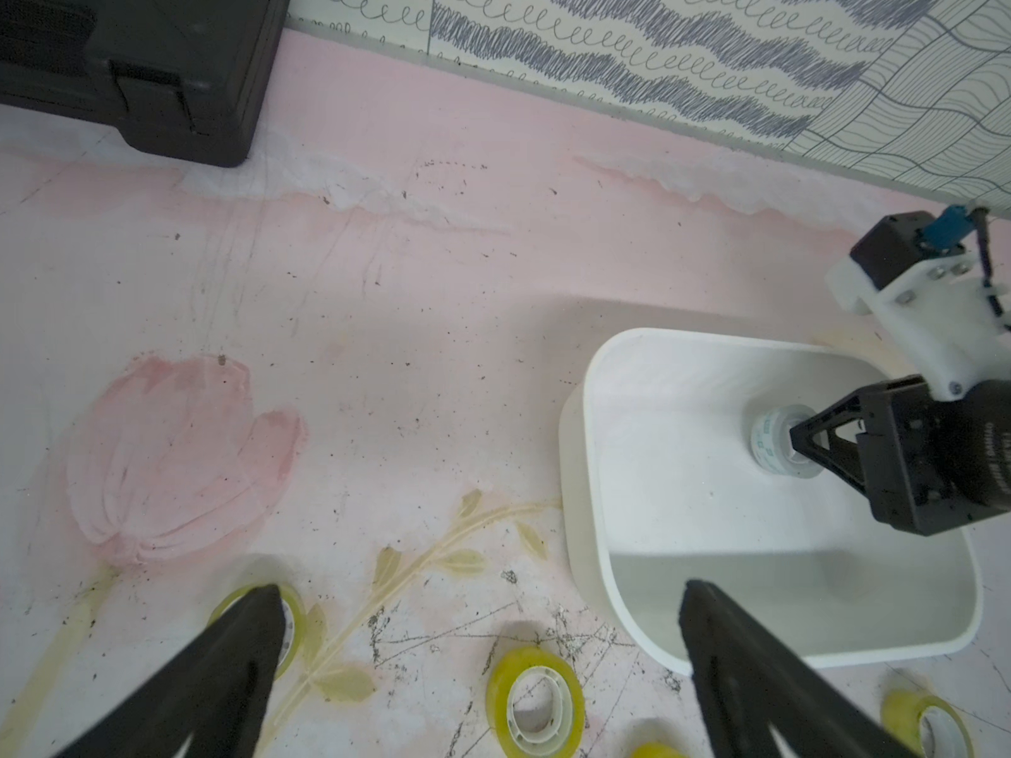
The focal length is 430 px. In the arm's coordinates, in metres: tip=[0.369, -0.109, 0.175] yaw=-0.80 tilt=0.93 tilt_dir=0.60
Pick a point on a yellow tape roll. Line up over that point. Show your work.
Yellow tape roll: at (563, 683)
Spot straight below the gripper: (419, 596)
Error right in the picture ≈ 0.075 m
Error up in the picture ≈ -0.038 m
Picture right, in the arm's axes = (cos(yaw), sin(yaw)) = (cos(-0.80), sin(-0.80)) = (0.697, -0.717)
Picture up, in the arm's axes = (-sin(yaw), cos(yaw)) = (0.717, 0.697)
Move = error right * picture right + error up * picture up = 0.075 * (0.697, -0.717) + (-0.038) * (0.717, 0.697) = (0.025, -0.080) m
Target = tip + move = (0.369, -0.109) + (0.025, -0.080) = (0.394, -0.189) m
Distance to move = sqrt(0.025^2 + (-0.080)^2) = 0.084 m
Already lined up (within 0.02 m)? 0.084 >= 0.02, so no
